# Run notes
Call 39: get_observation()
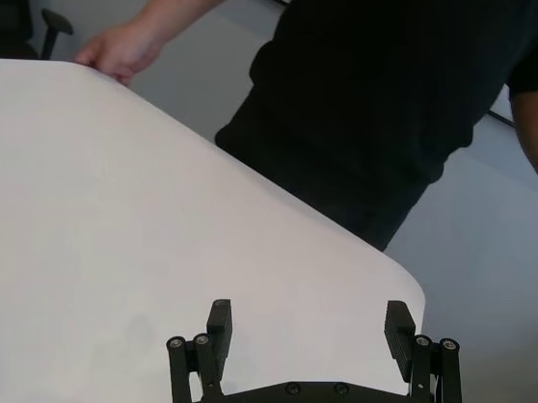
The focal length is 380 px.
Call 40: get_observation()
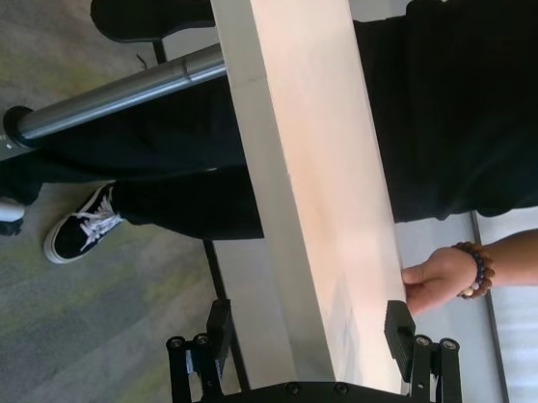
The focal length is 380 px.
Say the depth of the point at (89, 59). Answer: roughly 1175 mm
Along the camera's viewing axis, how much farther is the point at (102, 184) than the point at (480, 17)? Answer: roughly 565 mm
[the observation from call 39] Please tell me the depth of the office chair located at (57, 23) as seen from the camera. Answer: roughly 1452 mm
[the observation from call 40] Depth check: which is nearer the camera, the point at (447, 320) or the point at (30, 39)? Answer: the point at (30, 39)
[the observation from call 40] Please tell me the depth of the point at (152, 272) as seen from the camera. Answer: roughly 1247 mm
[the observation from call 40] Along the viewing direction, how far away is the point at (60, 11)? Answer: roughly 1104 mm
